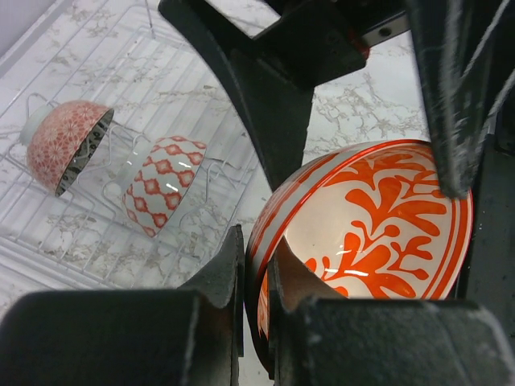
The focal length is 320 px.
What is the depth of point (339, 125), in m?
0.465
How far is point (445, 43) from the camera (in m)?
0.092
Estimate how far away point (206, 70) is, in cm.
49.2
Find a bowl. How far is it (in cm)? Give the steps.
Position in the image: (156, 176)
Endpoints: (130, 218), (181, 136)
Apparent size = √((181 - 130)² + (218 - 136)²) = 97 px
Real size ≈ 9.3 cm
Depth = focal length · real size / apparent size = 320 · 9.3 / 97 = 30.7 cm
